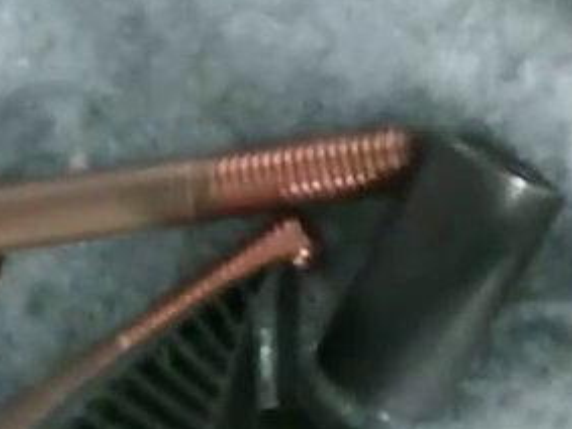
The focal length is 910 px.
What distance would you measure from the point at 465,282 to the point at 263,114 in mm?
38

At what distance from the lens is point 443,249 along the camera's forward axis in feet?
0.388

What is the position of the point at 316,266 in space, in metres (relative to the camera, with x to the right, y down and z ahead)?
(0.005, 0.008, 0.136)

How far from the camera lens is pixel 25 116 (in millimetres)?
144

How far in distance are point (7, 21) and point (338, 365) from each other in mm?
72

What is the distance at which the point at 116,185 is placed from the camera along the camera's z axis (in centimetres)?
13.3

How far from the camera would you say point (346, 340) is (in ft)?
0.413

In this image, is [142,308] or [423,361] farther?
[142,308]

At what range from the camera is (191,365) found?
10.8 centimetres

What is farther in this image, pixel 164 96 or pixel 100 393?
pixel 164 96

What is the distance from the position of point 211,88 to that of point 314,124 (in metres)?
0.016

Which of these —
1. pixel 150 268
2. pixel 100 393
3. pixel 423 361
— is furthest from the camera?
pixel 150 268

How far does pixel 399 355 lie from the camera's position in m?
0.122

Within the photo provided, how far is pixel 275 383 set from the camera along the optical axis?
0.128m

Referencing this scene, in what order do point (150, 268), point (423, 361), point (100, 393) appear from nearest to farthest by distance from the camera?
point (100, 393), point (423, 361), point (150, 268)

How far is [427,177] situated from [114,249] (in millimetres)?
52

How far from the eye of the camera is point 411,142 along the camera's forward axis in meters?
0.125

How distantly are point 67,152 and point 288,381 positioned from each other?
4.8cm

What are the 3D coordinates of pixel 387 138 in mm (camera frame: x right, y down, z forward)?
(14, -10, 126)

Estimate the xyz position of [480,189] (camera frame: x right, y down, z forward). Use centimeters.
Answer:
(2.5, -0.3, 11.5)

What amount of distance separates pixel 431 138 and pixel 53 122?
0.059 metres

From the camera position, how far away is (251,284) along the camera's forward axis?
5.01 inches
